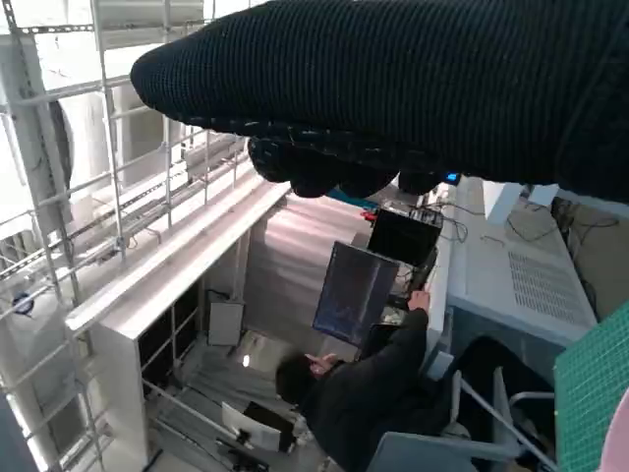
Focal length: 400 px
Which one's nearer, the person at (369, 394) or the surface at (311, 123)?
Looks like the surface at (311, 123).
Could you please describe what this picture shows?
A tilted view of an indoor workspace shows a person in dark clothing sitting at a desk with screens, with a white wire grid on the left and a black ribbed gripper or glove-like shape across the top.
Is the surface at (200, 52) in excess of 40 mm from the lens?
Yes
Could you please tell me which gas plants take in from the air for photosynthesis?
Carbon dioxide
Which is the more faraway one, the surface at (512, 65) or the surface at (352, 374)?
It would be the surface at (352, 374).
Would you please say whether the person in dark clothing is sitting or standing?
The person is sitting.
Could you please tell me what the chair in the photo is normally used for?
Sitting on
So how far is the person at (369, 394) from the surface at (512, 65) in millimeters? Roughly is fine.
Estimated: 1286 mm.
